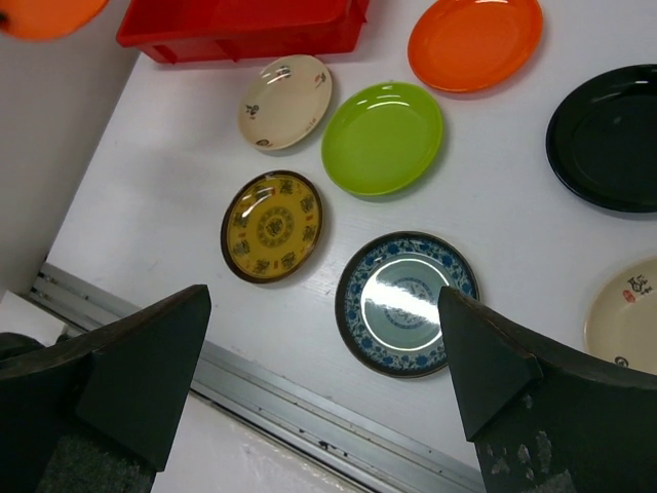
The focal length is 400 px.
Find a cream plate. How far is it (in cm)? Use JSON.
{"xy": [283, 105], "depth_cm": 57.4}
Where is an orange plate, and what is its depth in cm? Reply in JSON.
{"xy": [466, 43], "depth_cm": 47.5}
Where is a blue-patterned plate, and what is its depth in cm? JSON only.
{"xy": [391, 282], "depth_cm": 43.6}
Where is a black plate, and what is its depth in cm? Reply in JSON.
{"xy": [601, 144], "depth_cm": 38.3}
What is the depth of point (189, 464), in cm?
47.0
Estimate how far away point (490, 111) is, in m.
0.45
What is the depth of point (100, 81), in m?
0.76
